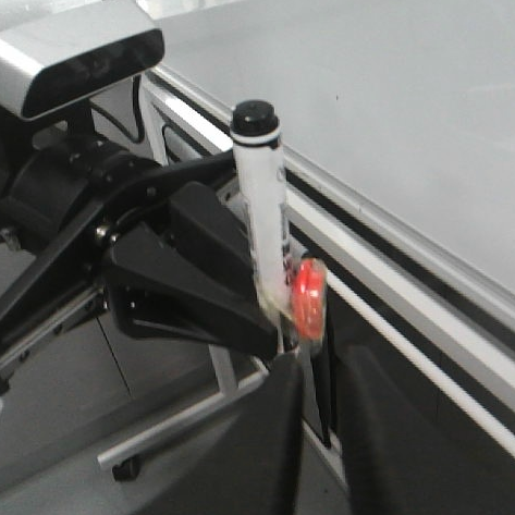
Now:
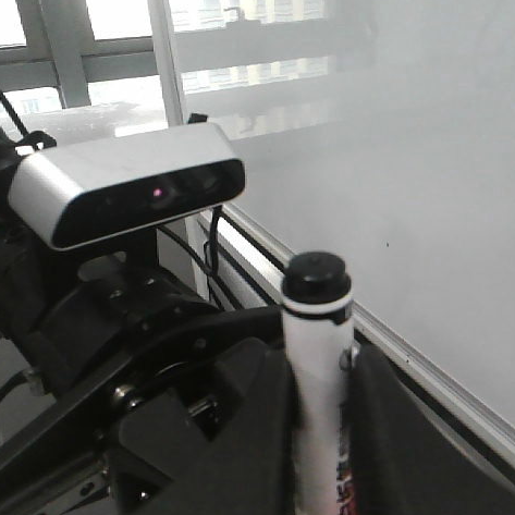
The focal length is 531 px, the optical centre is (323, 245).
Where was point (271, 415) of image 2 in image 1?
on the gripper
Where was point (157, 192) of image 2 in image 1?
moved
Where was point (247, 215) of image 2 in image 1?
[194, 83]
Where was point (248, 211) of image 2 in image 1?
[195, 80]
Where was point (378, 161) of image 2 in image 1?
[316, 12]
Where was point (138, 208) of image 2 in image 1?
moved
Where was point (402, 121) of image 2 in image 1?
out of view
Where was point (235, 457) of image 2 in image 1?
on the gripper
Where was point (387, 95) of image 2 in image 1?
out of view
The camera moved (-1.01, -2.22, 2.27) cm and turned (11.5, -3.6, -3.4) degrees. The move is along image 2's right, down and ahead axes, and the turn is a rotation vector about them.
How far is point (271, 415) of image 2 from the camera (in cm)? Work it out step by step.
In image 1: it moves with the camera, so can't triangulate
Depth by eye ≈ 8.5 cm
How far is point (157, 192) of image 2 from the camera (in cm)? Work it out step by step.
In image 1: it moved, so can't triangulate
Depth by eye ≈ 16.7 cm
